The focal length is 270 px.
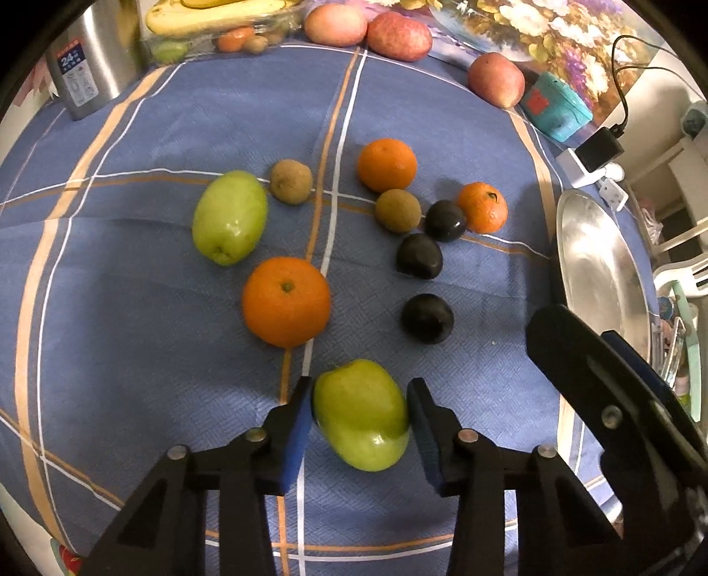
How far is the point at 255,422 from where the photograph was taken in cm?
11.6

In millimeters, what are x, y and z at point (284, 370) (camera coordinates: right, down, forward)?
(-36, 29, 126)

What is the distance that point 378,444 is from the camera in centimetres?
9.9

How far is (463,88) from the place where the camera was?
0.741ft

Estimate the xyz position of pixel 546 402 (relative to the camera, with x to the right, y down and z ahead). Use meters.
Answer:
(0.140, 0.068, 0.157)

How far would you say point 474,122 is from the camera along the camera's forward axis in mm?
206

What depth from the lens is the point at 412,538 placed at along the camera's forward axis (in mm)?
116

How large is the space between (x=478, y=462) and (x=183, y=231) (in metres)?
0.17

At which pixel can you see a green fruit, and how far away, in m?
(361, 414), 0.100 m

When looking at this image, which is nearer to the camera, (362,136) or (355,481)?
(355,481)

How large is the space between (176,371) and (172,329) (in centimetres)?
2.2

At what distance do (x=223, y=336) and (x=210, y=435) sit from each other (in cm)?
5.0

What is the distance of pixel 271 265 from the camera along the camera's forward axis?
0.11 metres

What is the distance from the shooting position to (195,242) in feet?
0.34

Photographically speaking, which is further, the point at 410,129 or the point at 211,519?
the point at 410,129

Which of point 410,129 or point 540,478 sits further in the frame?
point 410,129

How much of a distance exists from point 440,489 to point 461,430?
0.02 m

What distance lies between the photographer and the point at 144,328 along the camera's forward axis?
0.11 m
